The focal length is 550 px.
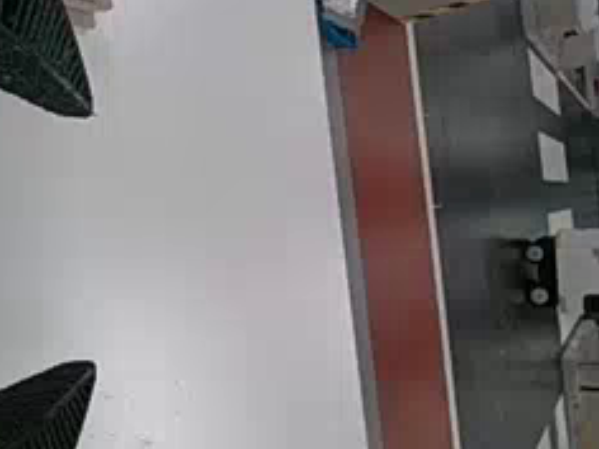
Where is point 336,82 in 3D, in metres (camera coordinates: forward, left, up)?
(2.276, -0.152, 0.583)

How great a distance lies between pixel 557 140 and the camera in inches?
291.73

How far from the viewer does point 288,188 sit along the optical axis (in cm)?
46.9

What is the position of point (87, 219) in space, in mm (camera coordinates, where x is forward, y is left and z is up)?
(305, 117, 3)

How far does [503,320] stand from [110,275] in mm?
4280

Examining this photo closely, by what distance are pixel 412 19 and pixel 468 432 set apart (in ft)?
7.828

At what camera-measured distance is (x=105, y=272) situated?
1.015ft

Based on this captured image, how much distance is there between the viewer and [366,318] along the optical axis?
2.298 metres

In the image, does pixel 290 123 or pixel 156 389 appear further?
pixel 290 123

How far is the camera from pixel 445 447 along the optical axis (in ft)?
9.528

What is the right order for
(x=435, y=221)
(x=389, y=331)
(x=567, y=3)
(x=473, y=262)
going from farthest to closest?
1. (x=567, y=3)
2. (x=473, y=262)
3. (x=435, y=221)
4. (x=389, y=331)

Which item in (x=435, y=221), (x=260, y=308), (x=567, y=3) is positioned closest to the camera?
(x=260, y=308)

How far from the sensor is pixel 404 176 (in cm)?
279.8

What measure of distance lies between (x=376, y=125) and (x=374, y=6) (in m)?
0.613

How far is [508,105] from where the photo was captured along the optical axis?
5105 millimetres

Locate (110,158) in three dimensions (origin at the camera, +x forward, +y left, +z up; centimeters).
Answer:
(32.4, 11.0, 3.8)

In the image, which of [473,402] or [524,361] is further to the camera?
[524,361]

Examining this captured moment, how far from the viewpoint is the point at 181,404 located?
343mm

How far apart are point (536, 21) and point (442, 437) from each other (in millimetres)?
5153

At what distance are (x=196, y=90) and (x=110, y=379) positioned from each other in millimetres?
203

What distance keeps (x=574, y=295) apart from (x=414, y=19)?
9.734 ft

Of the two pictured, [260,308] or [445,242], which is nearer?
[260,308]

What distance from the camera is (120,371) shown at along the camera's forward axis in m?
0.309
